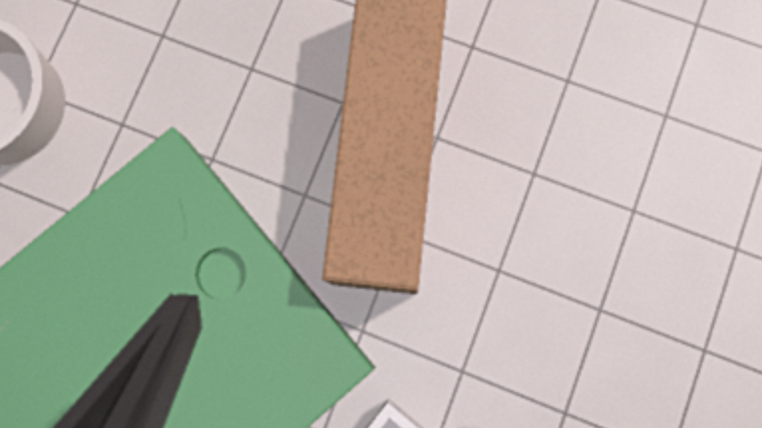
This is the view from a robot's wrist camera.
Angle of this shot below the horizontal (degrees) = 82
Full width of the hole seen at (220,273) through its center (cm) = 1.1
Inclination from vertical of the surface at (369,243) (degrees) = 90
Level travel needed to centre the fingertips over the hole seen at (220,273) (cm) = 5.6
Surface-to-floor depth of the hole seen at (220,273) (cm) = 0.4
